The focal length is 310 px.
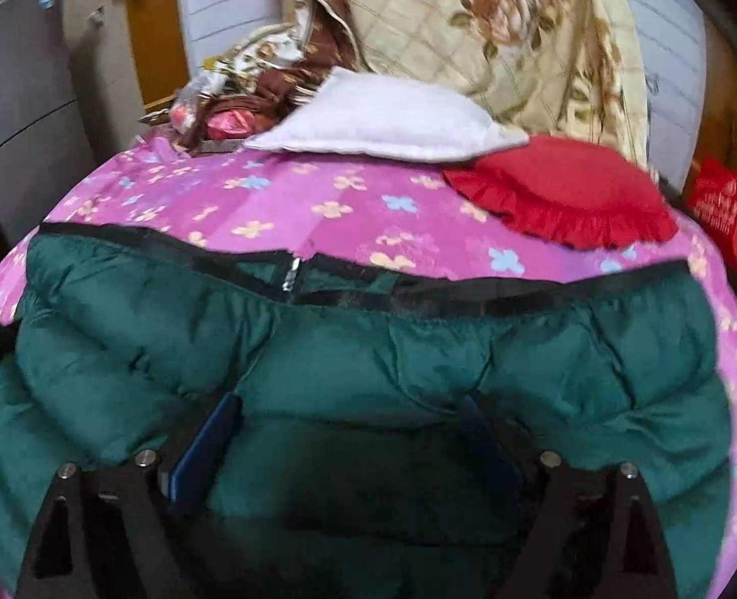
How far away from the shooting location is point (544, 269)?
0.279 meters

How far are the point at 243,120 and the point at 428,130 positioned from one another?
1.522ft

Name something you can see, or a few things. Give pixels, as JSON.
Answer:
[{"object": "jacket", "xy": [359, 348]}]

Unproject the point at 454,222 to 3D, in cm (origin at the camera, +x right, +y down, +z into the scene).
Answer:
(9.8, -8.7, 33.4)

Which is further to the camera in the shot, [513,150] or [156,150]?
[156,150]

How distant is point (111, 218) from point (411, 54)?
0.739 metres

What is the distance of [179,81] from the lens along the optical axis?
2.522ft

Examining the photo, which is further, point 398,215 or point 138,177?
point 138,177

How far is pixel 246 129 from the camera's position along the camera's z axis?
2.028 ft

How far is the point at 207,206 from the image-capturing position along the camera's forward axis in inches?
15.10

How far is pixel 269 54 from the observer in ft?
1.941

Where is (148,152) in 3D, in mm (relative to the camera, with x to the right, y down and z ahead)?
(-587, -411, 618)

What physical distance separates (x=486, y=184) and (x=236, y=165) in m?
0.423

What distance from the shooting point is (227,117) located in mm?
605

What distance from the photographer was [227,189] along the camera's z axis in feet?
1.371

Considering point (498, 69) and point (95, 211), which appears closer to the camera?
point (95, 211)

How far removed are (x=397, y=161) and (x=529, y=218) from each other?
23.1cm

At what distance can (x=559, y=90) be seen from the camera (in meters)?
0.504
